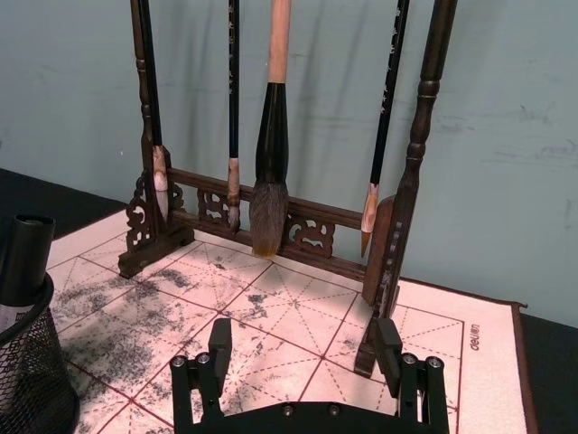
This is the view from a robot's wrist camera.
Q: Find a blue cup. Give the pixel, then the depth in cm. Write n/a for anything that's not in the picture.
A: n/a
